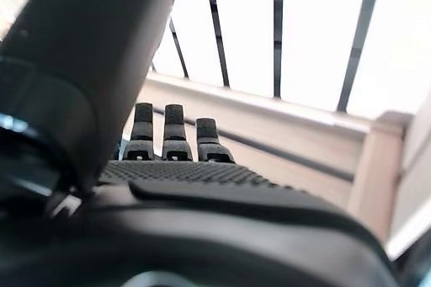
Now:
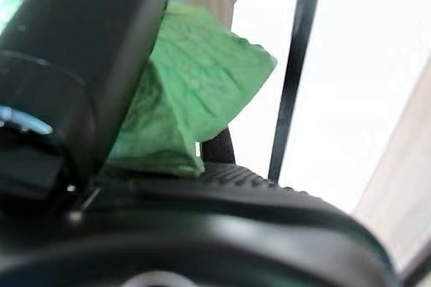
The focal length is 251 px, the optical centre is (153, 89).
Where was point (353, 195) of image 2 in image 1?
[415, 97]
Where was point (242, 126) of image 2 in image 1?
[320, 36]
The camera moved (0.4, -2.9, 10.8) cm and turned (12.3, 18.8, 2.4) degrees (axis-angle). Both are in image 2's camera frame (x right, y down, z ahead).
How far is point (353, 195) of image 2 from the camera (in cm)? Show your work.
Match in image 1: (415, 97)
Lens distortion: small
With the camera's turn undone = (415, 97) rotated by (-12.3, -18.8, -2.4) degrees = (288, 137)
Disparity in x = 288 - 353 = -65 px
Pixels from centre = 288 - 153 = 135 px
Depth = (focal length * move right - pixels from centre * move ahead) / disparity = (251 * 0.4 - 135 * 10.8) / (-65) = (100.4 - 1458) / (-65) = -1357.6 / (-65) = 20.9 cm
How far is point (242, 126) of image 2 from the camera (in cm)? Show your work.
Match in image 1: (320, 36)
Lens distortion: small
With the camera's turn undone = (320, 36) rotated by (-12.3, -18.8, -2.4) degrees = (216, 90)
Disparity in y = 90 - 126 = -36 px
Pixels from centre = 90 - 89 = 1 px
Depth = (focal length * move down - pixels from centre * move ahead) / disparity = (251 * (-2.9) - 1 * 10.8) / (-36) = (-727.9 - 10.8) / (-36) = -738.7 / (-36) = 20.5 cm
